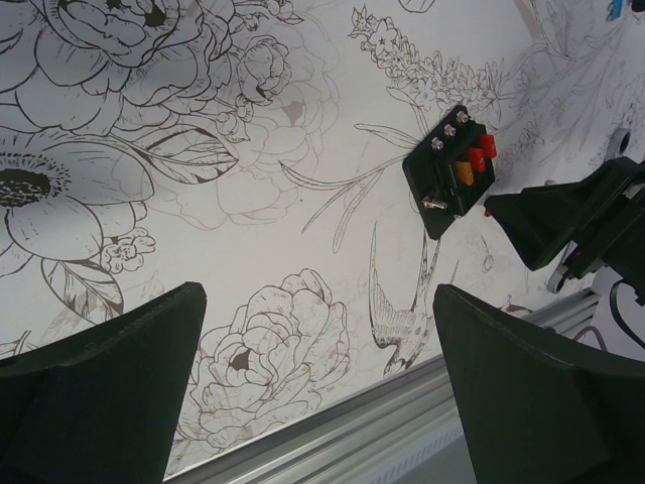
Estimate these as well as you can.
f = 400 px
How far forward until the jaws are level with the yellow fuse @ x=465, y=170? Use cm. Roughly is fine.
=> approx. 14cm
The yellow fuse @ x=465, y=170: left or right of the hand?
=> right
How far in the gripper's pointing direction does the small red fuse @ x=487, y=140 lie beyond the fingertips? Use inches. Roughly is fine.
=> approx. 6in
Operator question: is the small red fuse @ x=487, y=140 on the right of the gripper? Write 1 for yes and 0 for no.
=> 1
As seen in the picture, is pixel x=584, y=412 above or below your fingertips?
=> below
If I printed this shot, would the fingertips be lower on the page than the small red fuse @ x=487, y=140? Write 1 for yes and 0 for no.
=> 1
